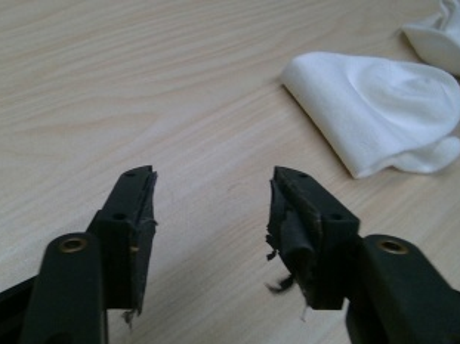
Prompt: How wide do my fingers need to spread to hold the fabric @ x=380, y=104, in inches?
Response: approximately 3.3 inches

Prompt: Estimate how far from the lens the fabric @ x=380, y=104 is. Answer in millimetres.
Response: approximately 188 millimetres

